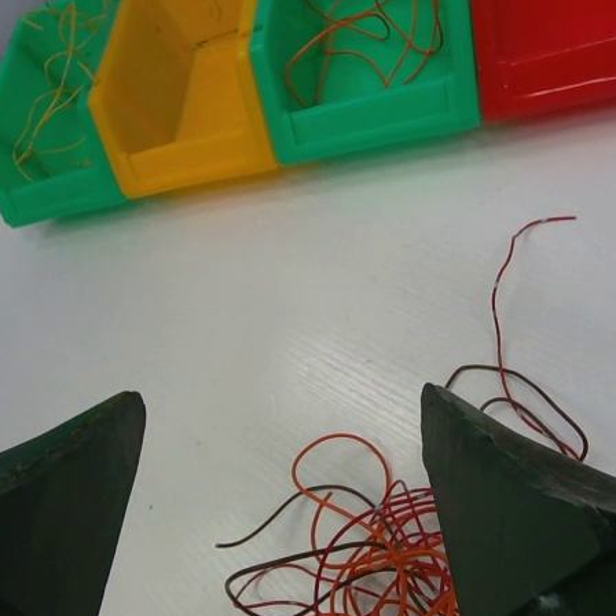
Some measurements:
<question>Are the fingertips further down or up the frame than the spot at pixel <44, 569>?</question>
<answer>In the frame, the fingertips appear further up.</answer>
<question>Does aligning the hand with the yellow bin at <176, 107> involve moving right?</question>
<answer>No</answer>
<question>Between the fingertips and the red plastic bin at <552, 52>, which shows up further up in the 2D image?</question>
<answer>In the 2D image, the red plastic bin at <552, 52> appears further up.</answer>
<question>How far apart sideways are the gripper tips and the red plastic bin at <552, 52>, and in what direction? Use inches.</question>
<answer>Probably 5.2in right.</answer>
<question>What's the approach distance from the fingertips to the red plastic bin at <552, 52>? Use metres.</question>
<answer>0.195m or so.</answer>
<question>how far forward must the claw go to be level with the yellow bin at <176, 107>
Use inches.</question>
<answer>The yellow bin at <176, 107>: 13.1in.</answer>
